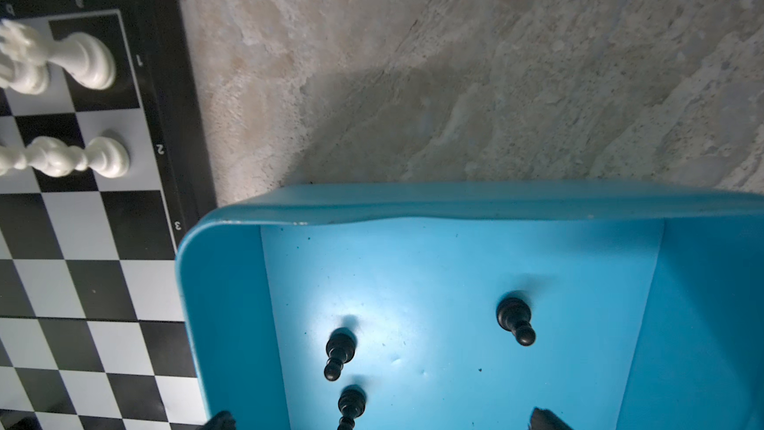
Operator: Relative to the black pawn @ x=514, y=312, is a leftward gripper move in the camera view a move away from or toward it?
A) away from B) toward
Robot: A) away from
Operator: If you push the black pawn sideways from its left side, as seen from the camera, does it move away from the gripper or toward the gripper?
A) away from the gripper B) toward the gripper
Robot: A) away from the gripper
